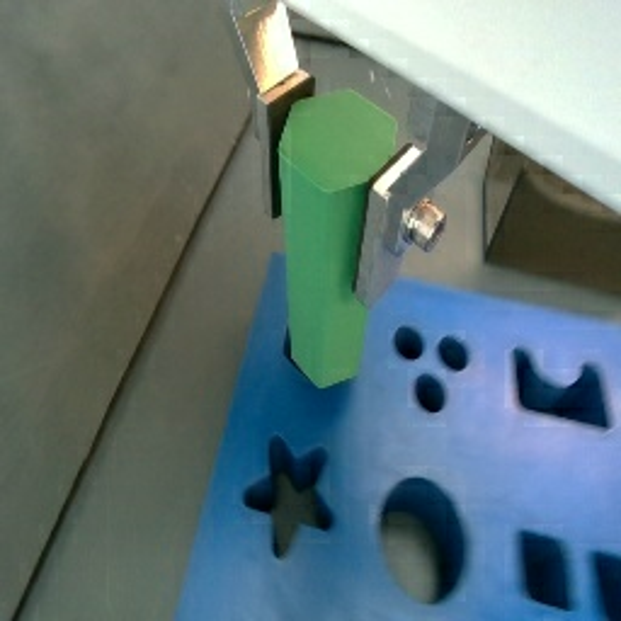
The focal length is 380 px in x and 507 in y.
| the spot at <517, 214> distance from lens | 28.4 cm |
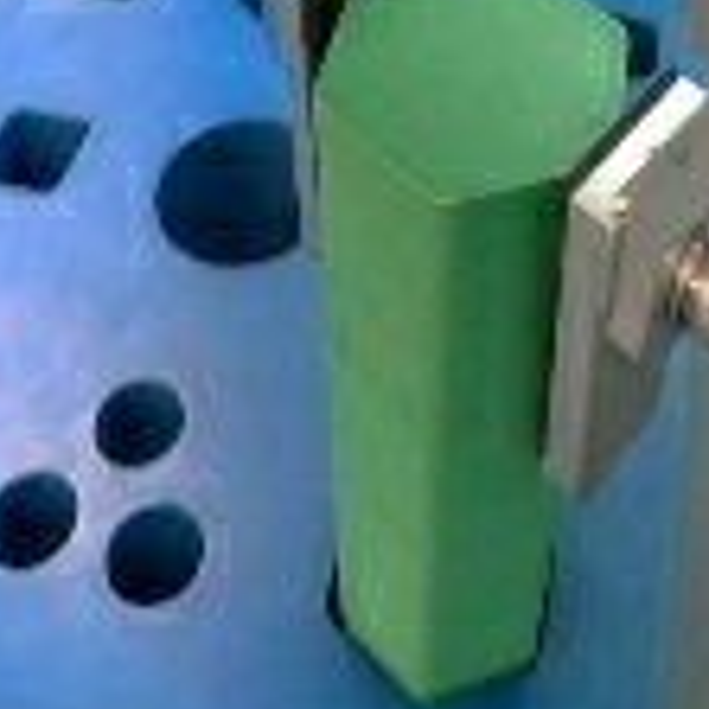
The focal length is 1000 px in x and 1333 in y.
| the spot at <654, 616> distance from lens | 18.2 cm |
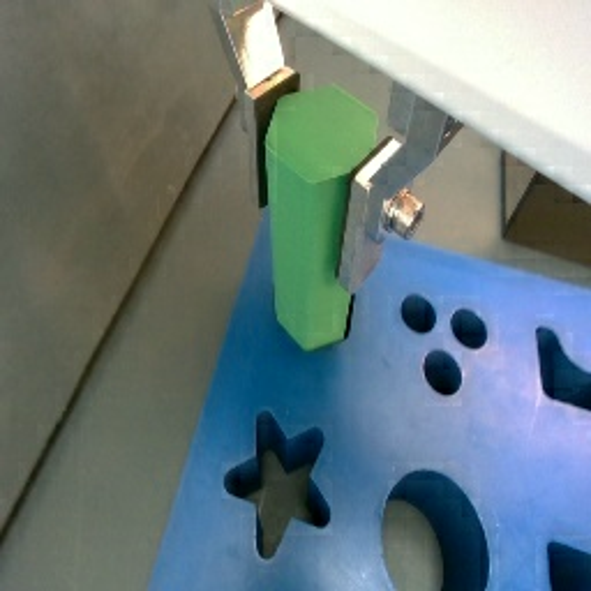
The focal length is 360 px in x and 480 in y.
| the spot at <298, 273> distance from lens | 15.3 cm |
